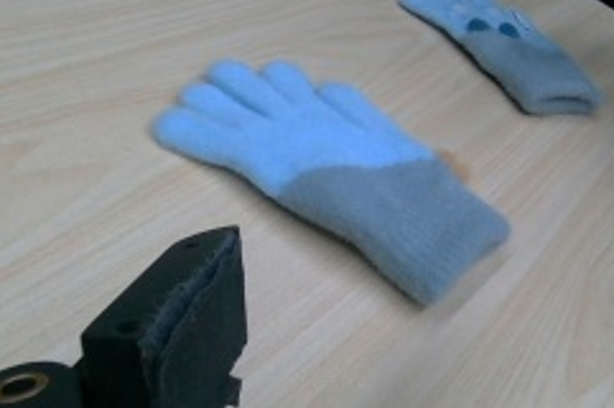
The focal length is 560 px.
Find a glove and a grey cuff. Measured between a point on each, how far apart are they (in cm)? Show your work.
Glove: at (301, 136), depth ≈ 21.1 cm
Grey cuff: at (398, 207), depth ≈ 19.4 cm
Offset across the image ≈ 4.6 cm
Depth offset = 21.1 − 19.4 = 1.7 cm
Straight-line distance = √(offset across the image² + depth offset²) = √(4.6² + 1.7²) = 4.9 cm
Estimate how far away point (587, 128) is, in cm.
30.5
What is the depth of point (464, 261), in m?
0.189
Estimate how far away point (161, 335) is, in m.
0.067
